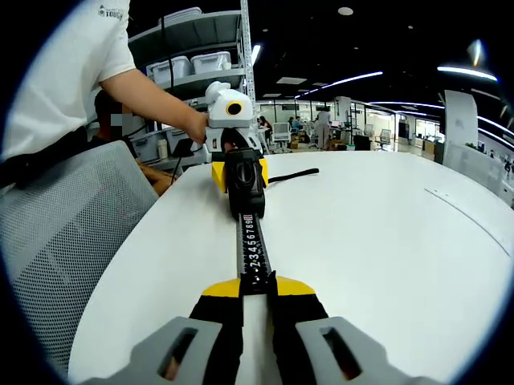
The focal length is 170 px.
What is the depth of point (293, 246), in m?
0.161
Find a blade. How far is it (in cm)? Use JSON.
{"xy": [252, 254], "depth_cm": 14.1}
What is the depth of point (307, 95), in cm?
502.9
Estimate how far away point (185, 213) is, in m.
0.245
